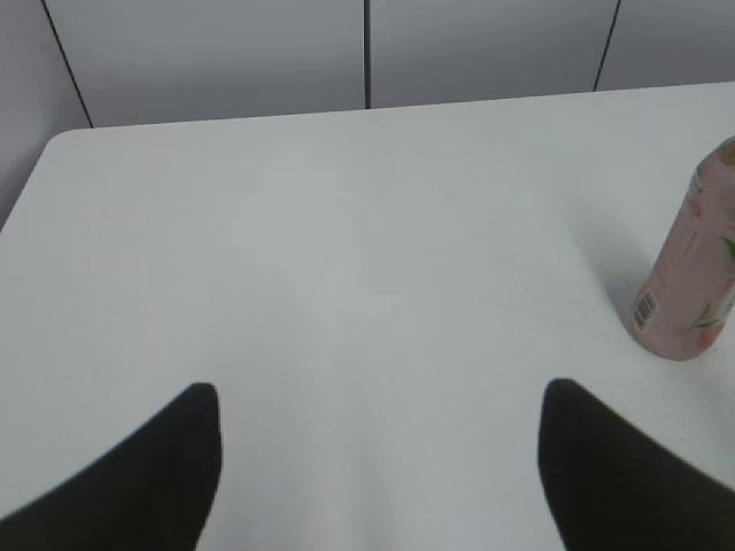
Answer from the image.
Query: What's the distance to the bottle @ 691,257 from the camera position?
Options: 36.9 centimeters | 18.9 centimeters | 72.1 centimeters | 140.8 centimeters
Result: 36.9 centimeters
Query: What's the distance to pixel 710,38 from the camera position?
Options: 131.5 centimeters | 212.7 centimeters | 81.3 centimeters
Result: 81.3 centimeters
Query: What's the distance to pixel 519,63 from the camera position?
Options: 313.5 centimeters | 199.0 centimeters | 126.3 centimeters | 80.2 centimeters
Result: 80.2 centimeters
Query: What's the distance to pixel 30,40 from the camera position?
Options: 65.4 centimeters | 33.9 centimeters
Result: 65.4 centimeters
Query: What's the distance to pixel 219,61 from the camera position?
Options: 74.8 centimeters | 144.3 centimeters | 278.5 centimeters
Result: 74.8 centimeters
